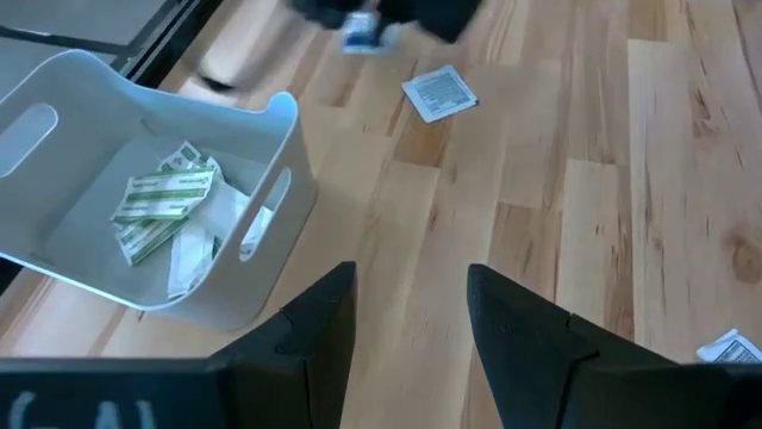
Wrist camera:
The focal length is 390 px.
(1) When the small white square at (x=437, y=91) is moved to the bin at (x=91, y=126), does it go right or left in the photo?
Solution: Left.
(2) With this view, which vertical direction should the gripper go to avoid bumping into the small white square?
Solution: Down.
